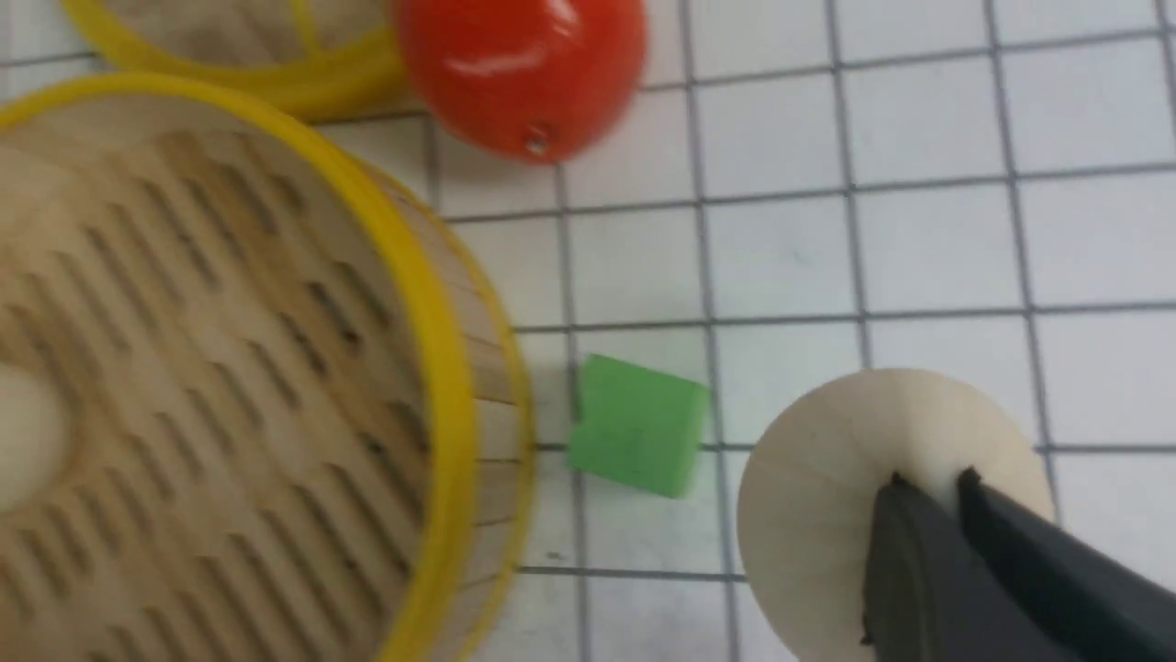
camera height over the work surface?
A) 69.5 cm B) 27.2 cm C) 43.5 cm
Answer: B)
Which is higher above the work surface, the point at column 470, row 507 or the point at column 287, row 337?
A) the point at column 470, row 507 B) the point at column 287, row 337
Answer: A)
